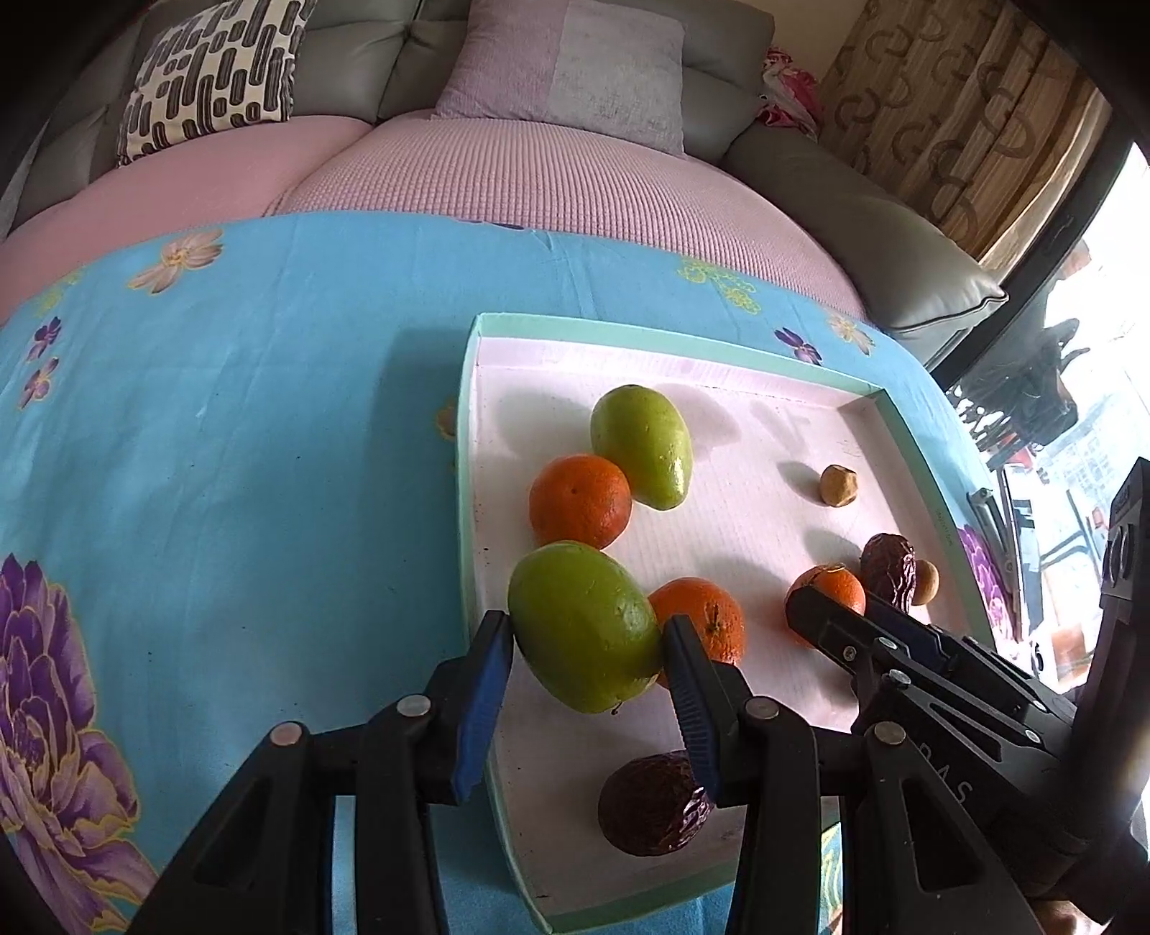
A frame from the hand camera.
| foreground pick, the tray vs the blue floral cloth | The blue floral cloth. |
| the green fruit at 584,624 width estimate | 3.6 centimeters. |
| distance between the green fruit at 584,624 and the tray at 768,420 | 19.5 centimeters. |
